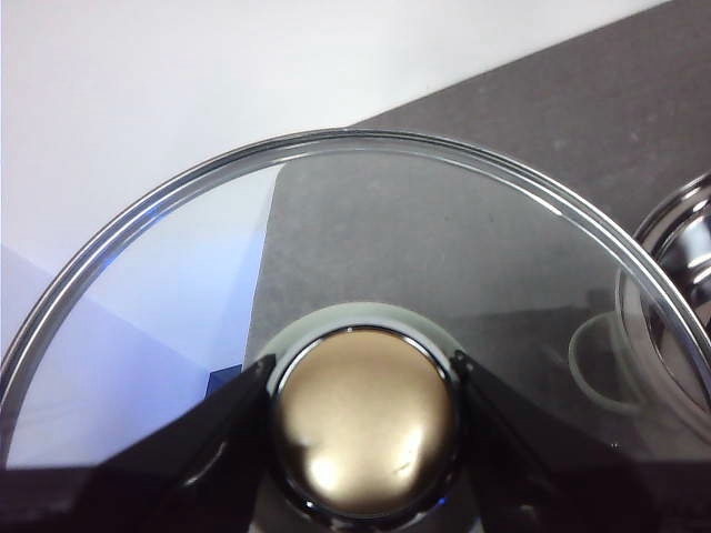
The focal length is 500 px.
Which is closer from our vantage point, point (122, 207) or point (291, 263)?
point (291, 263)

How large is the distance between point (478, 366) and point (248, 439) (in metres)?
0.05

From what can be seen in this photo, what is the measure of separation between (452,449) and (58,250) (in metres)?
1.16

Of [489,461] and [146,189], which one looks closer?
[489,461]

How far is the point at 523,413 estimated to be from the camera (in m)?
0.10

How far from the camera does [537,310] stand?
502 mm

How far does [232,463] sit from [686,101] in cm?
67.5

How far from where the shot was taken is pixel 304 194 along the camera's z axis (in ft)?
2.67

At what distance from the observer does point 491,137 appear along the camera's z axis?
2.298ft

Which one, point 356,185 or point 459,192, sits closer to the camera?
point 459,192

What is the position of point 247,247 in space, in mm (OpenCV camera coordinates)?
(-217, -37, 939)

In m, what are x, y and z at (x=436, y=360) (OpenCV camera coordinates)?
(0.016, 0.021, 0.111)

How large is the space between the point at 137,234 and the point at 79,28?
0.71 m

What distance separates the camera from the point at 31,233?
3.347 feet

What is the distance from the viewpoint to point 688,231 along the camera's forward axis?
1.233 feet

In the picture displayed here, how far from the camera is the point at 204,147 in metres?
0.88

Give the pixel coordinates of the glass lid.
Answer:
(388, 222)

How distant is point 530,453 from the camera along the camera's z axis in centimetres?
8.2
